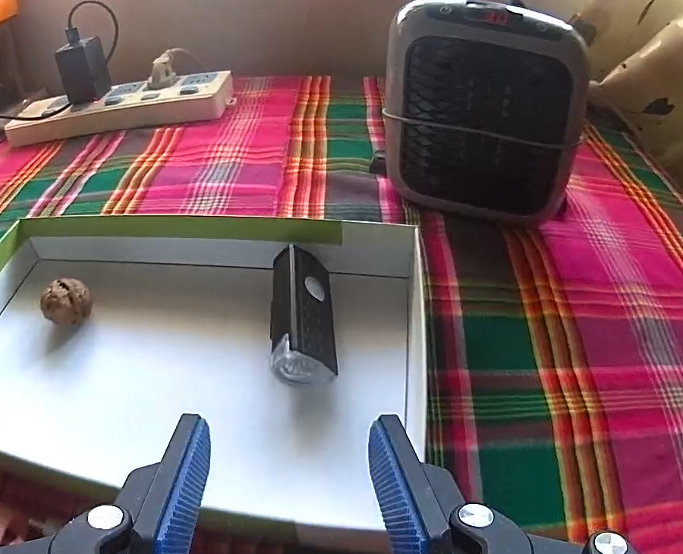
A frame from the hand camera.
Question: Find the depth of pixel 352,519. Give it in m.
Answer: 0.156

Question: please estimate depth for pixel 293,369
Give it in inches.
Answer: 7.4

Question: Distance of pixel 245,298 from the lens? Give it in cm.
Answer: 23.6

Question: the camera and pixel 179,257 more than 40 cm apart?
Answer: No.

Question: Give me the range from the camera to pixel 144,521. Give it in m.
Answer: 0.070

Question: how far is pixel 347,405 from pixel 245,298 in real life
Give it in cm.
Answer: 8.0

